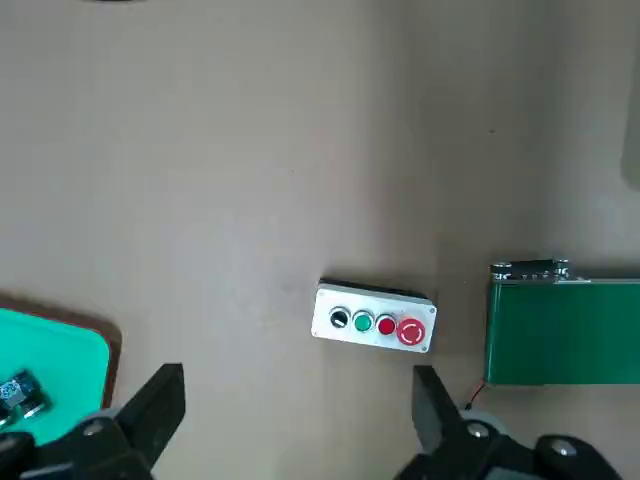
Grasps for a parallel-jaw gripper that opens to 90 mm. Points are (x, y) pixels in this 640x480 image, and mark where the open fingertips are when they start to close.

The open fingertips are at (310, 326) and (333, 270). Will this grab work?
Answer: No

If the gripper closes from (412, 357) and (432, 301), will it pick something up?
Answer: No

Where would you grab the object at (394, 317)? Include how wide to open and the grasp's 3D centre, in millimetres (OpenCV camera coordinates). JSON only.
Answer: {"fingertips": [[375, 348], [390, 290]], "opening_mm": 89, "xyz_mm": [88, 107, 556]}

